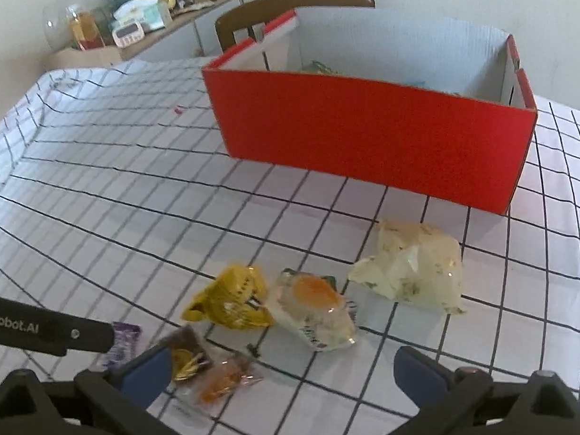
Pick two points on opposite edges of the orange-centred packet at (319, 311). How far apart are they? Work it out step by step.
Actual size ≈ 6.3 cm
Opposite edges: (274, 280), (357, 337)
Size in the image = √((357 − 274)² + (337 − 280)²) = 101 px
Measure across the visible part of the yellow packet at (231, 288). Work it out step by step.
Actual size ≈ 4.4 cm
Opposite edges: (226, 327), (236, 263)
Size in the image = √((236 − 226)² + (327 − 263)²) = 65 px
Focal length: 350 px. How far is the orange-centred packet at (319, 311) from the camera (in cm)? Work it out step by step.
Distance = focal length × actual size / size in the image = 350 × 6.3 / 101 = 21.8 cm
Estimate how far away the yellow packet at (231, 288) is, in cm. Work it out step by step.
Distance = focal length × actual size / size in the image = 350 × 4.4 / 65 = 23.7 cm
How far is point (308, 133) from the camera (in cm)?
28.6
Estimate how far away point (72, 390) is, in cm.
7.5
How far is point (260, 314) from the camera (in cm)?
22.9
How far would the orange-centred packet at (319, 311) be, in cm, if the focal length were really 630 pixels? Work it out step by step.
Distance = focal length × actual size / size in the image = 630 × 6.3 / 101 = 39.3 cm
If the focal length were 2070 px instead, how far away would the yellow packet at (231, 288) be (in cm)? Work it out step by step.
Distance = focal length × actual size / size in the image = 2070 × 4.4 / 65 = 140.1 cm
